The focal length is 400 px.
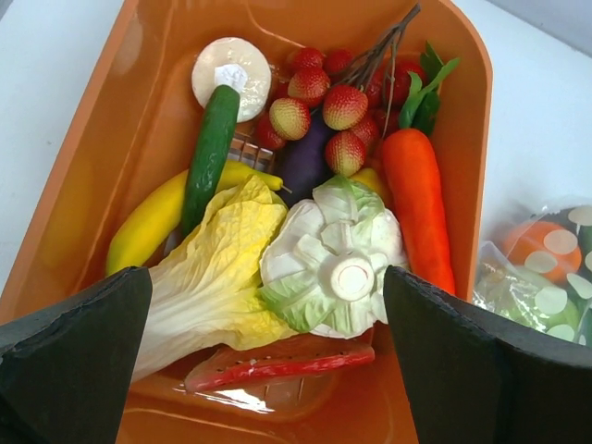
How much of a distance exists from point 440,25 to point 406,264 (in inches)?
7.92

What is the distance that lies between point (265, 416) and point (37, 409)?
12.75 inches

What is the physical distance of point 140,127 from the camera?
1.165 ft

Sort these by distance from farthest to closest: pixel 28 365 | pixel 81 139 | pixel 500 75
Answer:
pixel 500 75, pixel 81 139, pixel 28 365

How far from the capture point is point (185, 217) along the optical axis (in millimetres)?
336

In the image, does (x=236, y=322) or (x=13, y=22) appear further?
(x=13, y=22)

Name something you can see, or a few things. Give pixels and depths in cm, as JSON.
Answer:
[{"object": "cucumber", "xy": [207, 157], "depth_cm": 34.4}, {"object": "carrot", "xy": [419, 203], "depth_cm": 31.3}, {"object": "whitish cabbage", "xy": [335, 264], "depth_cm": 28.1}]

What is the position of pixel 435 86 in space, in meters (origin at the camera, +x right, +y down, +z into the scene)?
(0.122, -0.119, 0.362)

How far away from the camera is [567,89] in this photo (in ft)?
2.033

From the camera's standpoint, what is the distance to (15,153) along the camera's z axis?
0.363m

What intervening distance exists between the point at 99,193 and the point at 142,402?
16.5 centimetres

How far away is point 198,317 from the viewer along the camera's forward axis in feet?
0.959

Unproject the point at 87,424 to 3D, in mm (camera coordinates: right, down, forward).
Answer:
(-52, 50, 95)

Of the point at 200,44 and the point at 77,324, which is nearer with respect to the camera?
the point at 77,324

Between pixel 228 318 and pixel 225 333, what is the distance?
1.4 cm

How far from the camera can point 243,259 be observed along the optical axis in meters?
0.299

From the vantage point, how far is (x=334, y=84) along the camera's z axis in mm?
383

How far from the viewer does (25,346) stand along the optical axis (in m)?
0.072
